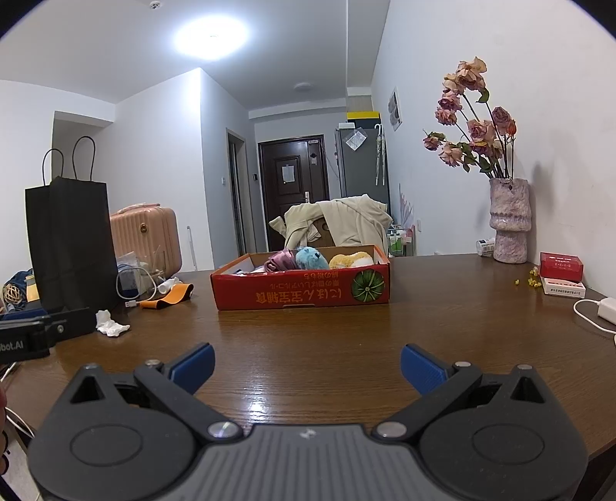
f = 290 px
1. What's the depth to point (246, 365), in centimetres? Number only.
33.8
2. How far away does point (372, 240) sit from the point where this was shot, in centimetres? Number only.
132.7
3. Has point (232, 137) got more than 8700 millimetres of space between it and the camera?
No.
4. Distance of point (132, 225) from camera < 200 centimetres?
Yes.
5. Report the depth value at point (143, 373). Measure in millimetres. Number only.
76
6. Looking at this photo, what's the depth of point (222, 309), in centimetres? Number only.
53.7
